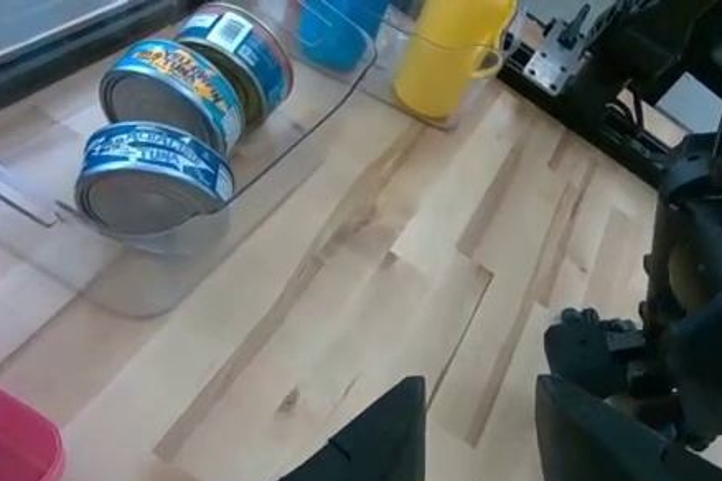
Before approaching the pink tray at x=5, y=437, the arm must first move 20.9 cm to the left and 8.7 cm down.
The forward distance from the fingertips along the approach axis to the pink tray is 11.0 cm.
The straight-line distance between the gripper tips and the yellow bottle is 43.6 cm.
